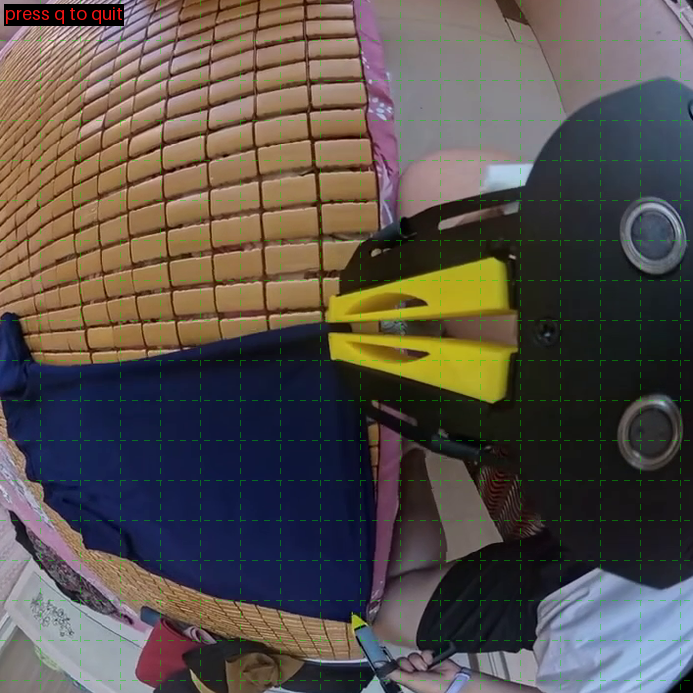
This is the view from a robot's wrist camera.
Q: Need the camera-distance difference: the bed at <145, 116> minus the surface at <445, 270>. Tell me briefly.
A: The gap is 6.3cm.
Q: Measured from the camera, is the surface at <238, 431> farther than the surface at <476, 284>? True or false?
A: true
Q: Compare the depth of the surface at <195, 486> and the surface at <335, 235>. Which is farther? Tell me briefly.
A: The surface at <195, 486> lies farther out.
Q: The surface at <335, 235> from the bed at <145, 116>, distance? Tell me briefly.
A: Roughly 19.2cm in a straight line.
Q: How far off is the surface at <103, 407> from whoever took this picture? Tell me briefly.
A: Around 20.1cm.
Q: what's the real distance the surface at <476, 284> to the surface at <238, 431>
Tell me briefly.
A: About 19.7cm, straight-line.
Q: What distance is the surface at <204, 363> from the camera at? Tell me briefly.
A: 18.7cm.
